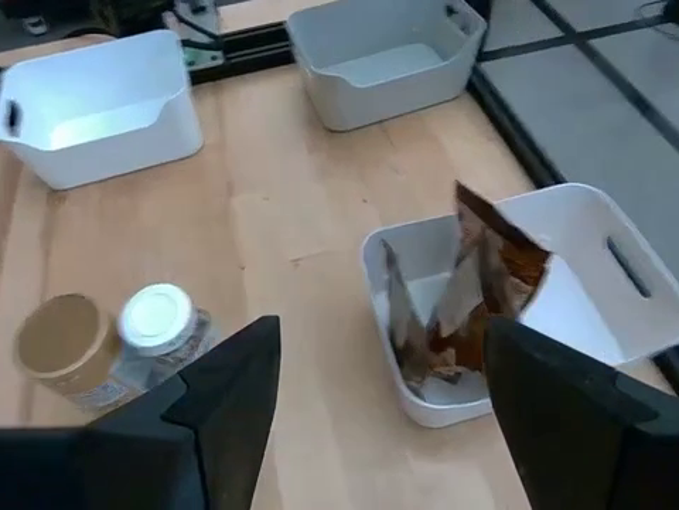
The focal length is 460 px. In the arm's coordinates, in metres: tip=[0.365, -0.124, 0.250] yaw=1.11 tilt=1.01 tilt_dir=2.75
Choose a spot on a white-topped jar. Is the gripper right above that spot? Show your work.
White-topped jar: at (166, 327)
Spot straight below the gripper: (387, 509)
Gap right in the image ≈ -0.129 m
Gap up in the image ≈ 0.083 m
Image right, in the arm's axes = (cos(yaw), sin(yaw)) = (cos(1.11), sin(1.11)) = (0.445, 0.896)
Image up, in the arm's axes = (-sin(yaw), cos(yaw)) = (-0.896, 0.445)
Move = gap right × image right + gap up × image up = -0.129 × (0.445, 0.896) + 0.083 × (-0.896, 0.445) = (-0.132, -0.079) m
Goal = tip + move = (0.365, -0.124) + (-0.132, -0.079) = (0.233, -0.203) m
Distance to move = √((-0.132)² + (-0.079)²) = 0.154 m
Lined up (within 0.02 m)? 0.154 ≥ 0.02, so no
